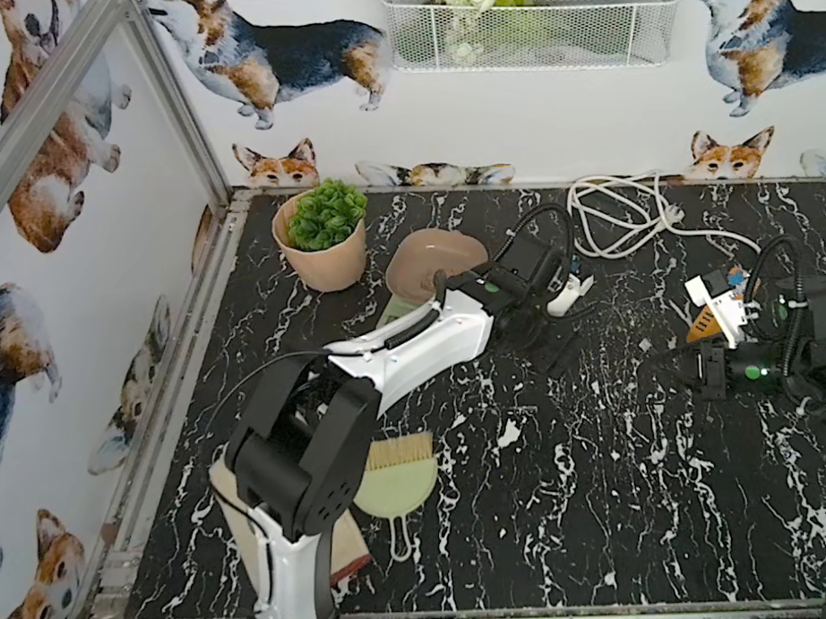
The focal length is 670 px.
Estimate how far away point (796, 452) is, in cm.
91.7
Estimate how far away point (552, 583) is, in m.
0.811
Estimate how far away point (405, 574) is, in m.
0.823
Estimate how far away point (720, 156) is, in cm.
124.9
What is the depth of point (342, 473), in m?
0.506
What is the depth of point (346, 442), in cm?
49.2
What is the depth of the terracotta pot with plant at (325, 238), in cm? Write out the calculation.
Endpoints: (284, 258), (366, 217)
Physical size ≈ 13.5 cm
Size in pixels = sqrt((366 - 284)^2 + (258 - 217)^2) = 92 px
Distance = focal length * physical size / size in pixels = 670 * 13.5 / 92 = 98.3 cm
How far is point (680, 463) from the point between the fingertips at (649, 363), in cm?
18.4
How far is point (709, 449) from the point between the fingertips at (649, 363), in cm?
20.1
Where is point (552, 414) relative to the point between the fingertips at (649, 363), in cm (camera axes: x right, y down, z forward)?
-11.1, 9.7, 13.8
